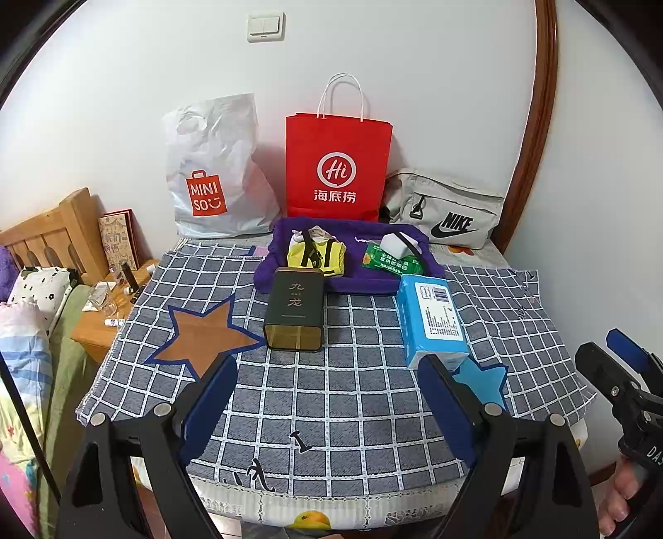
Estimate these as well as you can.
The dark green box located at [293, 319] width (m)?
The breadth of the dark green box located at [293, 319] is about 0.076 m.
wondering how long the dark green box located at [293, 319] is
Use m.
The length of the dark green box located at [293, 319] is about 0.131 m.
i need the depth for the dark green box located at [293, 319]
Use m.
The dark green box located at [293, 319] has a depth from the camera of 0.336 m.
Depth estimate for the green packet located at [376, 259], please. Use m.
The green packet located at [376, 259] lies at roughly 0.512 m from the camera.
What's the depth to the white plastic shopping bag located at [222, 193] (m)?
The white plastic shopping bag located at [222, 193] lies at roughly 0.459 m from the camera.
